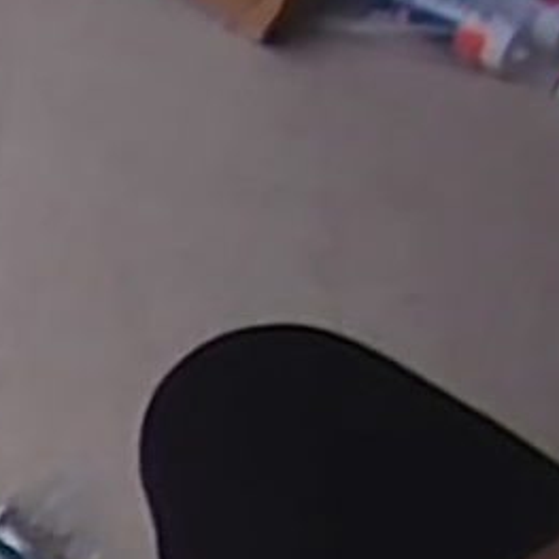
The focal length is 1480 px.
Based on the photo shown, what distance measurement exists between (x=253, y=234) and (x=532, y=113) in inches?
13.18

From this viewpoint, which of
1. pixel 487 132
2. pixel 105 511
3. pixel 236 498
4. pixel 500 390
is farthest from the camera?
pixel 487 132

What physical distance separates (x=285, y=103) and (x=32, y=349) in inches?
16.09

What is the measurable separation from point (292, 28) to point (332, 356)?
2.888ft

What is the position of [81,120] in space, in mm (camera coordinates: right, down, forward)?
(-183, -147, 1374)

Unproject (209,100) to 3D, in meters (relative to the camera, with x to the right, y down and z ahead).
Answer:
(-0.068, -0.172, 1.440)

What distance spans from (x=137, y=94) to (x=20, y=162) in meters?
0.162

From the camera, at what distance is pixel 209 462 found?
0.673 m

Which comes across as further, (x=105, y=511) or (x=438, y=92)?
(x=438, y=92)

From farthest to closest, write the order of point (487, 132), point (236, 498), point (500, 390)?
point (487, 132)
point (500, 390)
point (236, 498)

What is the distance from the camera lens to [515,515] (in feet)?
2.238

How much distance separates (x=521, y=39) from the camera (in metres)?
1.487

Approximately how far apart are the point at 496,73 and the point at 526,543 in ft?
2.897

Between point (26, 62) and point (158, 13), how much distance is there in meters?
0.163

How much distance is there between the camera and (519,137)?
4.801ft

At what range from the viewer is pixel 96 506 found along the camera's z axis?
110.4cm

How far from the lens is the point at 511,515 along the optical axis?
682 mm

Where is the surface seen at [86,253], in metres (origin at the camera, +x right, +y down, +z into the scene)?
(-0.168, -0.022, 1.278)

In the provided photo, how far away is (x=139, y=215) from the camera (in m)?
1.321

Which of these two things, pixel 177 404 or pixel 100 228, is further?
pixel 100 228

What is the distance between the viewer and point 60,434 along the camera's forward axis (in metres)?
1.162

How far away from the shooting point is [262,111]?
1.451 metres

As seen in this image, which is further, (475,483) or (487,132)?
(487,132)
